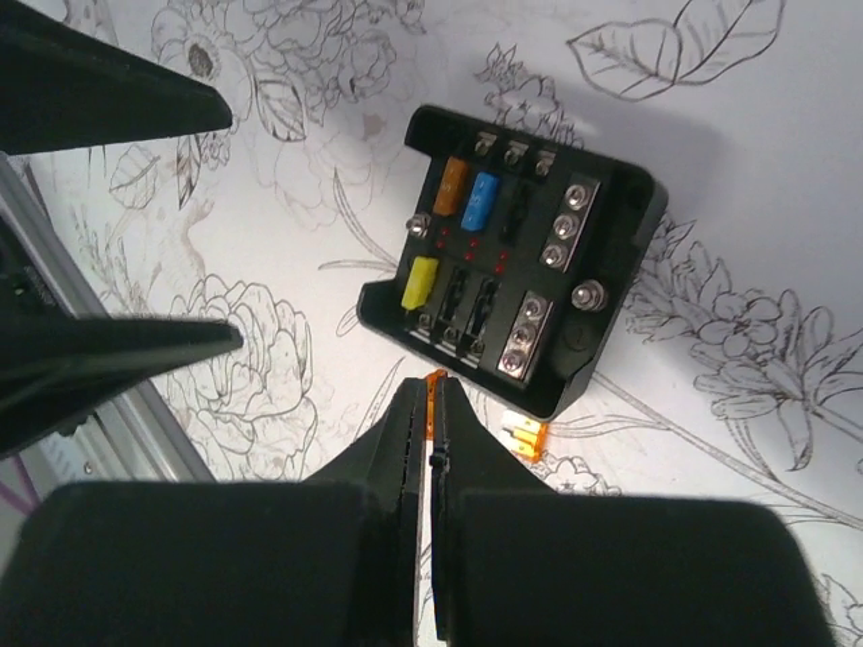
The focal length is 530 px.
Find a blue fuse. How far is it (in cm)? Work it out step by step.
Location: (483, 194)
Edges: (471, 231), (490, 174)
Size in the image = sqrt((490 - 471)^2 + (231 - 174)^2) = 60 px
Physical size ≈ 2.0 cm
Depth = focal length * physical size / size in the image = 530 * 2.0 / 60 = 17.7 cm
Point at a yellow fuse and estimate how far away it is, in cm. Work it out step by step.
Location: (424, 268)
Edges: (411, 309), (428, 258)
Size in the image = sqrt((428 - 411)^2 + (309 - 258)^2) = 54 px
Physical size ≈ 2.0 cm
Depth = focal length * physical size / size in the image = 530 * 2.0 / 54 = 19.6 cm
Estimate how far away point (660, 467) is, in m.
0.188
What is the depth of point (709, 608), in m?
0.030
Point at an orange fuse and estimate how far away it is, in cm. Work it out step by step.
Location: (448, 201)
Edges: (444, 214), (459, 160)
Size in the image = sqrt((459 - 444)^2 + (214 - 160)^2) = 56 px
Physical size ≈ 1.9 cm
Depth = focal length * physical size / size in the image = 530 * 1.9 / 56 = 18.0 cm
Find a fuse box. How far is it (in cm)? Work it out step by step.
Location: (531, 229)
Edges: (466, 377), (545, 141)
Size in the image = sqrt((545 - 466)^2 + (377 - 141)^2) = 249 px
Physical size ≈ 8.5 cm
Depth = focal length * physical size / size in the image = 530 * 8.5 / 249 = 18.1 cm
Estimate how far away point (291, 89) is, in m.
0.259
